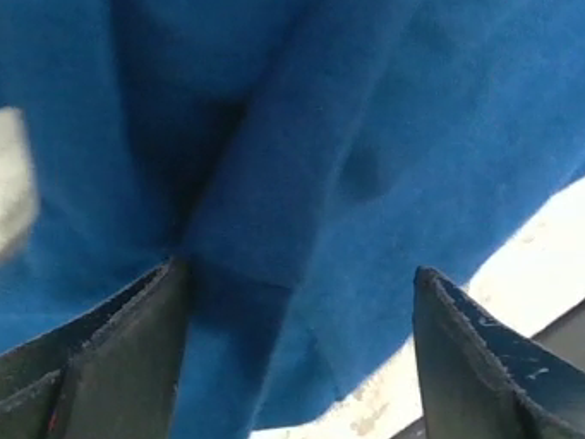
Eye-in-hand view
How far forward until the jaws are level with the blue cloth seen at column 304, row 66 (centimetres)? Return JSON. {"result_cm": 3.2}
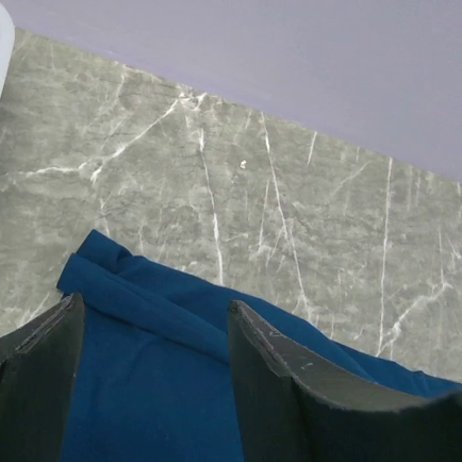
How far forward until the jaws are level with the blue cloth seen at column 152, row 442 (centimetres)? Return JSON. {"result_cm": 2.6}
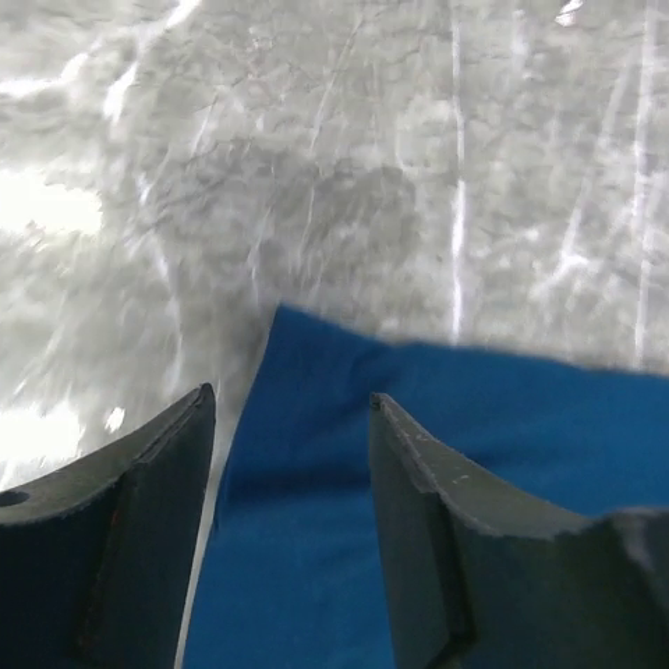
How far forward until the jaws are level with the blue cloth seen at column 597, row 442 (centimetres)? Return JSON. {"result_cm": 5.4}
